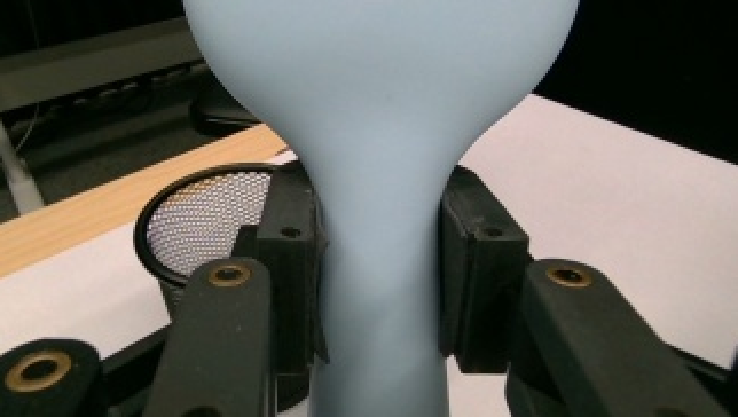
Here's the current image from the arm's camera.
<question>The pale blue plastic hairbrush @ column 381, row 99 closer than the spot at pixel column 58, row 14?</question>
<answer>yes</answer>
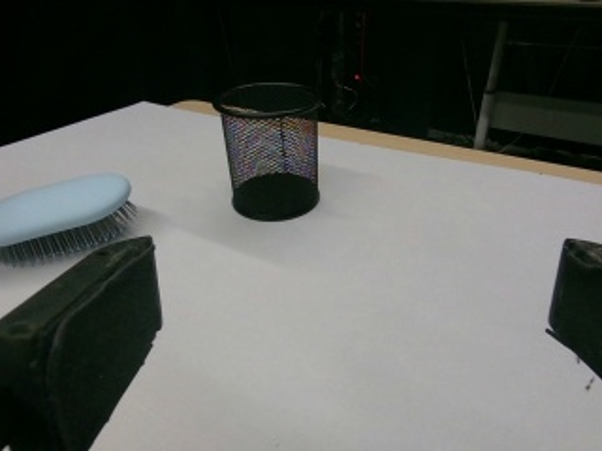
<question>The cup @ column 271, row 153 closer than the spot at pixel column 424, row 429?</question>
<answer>no</answer>
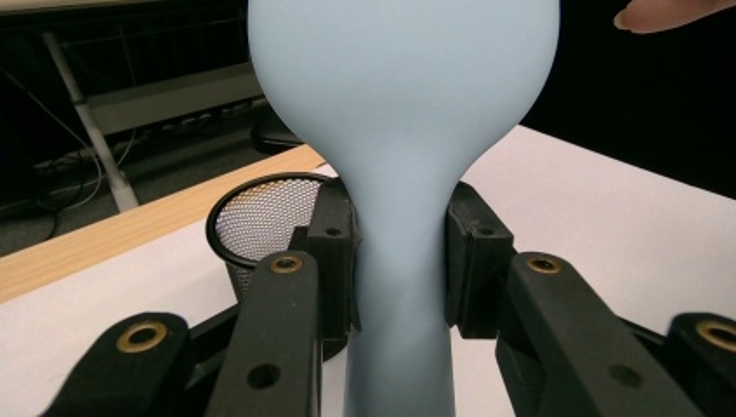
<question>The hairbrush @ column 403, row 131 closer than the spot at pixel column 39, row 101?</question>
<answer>yes</answer>
